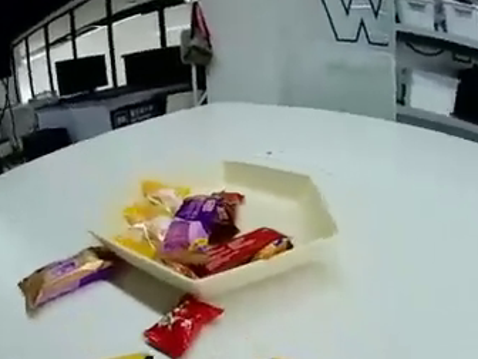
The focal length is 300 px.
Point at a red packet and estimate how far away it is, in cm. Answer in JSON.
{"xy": [182, 325], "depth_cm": 17.3}
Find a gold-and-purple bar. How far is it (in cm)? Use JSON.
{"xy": [64, 278], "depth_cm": 21.2}
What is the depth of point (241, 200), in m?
0.320
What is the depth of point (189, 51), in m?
2.326
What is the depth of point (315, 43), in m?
2.086
